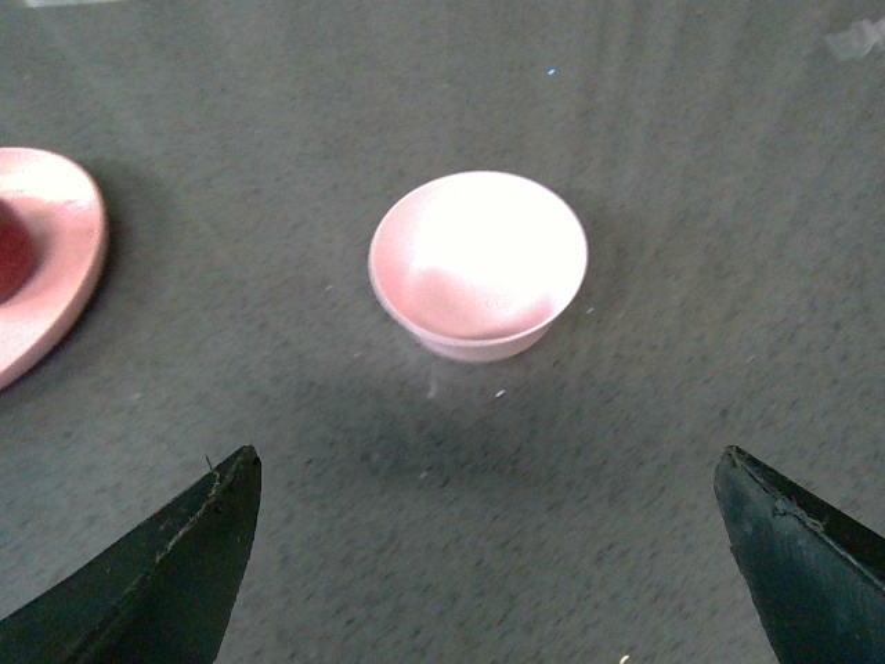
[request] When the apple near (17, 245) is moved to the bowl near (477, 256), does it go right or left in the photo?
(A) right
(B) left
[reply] A
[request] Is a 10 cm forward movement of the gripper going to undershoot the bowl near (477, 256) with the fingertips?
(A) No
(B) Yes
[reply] B
